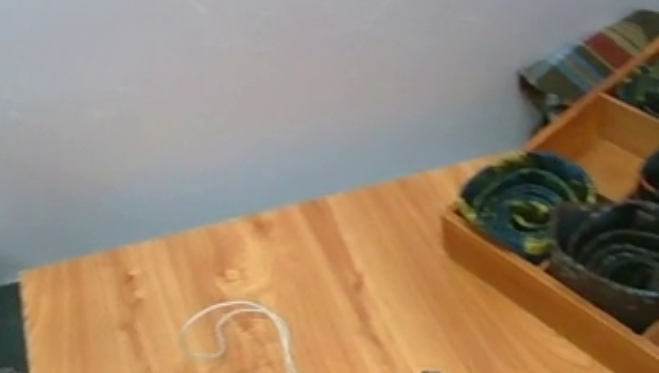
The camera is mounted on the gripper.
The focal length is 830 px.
<question>How far is the point at (x=474, y=315) from me, looking through this camera (cm)? Answer in a sentence.</question>
<answer>Measured from the camera, the point at (x=474, y=315) is 61.9 cm away.</answer>
<question>whats closer to the camera the point at (x=399, y=161) or the point at (x=574, y=273)
Answer in a sentence.</question>
<answer>Between the point at (x=399, y=161) and the point at (x=574, y=273), the lens is nearest to the point at (x=574, y=273).</answer>
<question>The point at (x=271, y=246) — depth (cm)? Answer in a sentence.</question>
<answer>The distance between the lens and the point at (x=271, y=246) is 68.5 cm.</answer>
<question>Now find how far the point at (x=95, y=62) is from the point at (x=399, y=161). Answer in cm. Answer in a sentence.</question>
<answer>The straight-line distance between the point at (x=399, y=161) and the point at (x=95, y=62) is 30.2 cm.</answer>
<question>How much more distant than the point at (x=95, y=62) is the point at (x=544, y=70) (cm)? Answer in a sentence.</question>
<answer>The depth of the point at (x=544, y=70) exceeds that of the point at (x=95, y=62) by 13.7 cm.</answer>
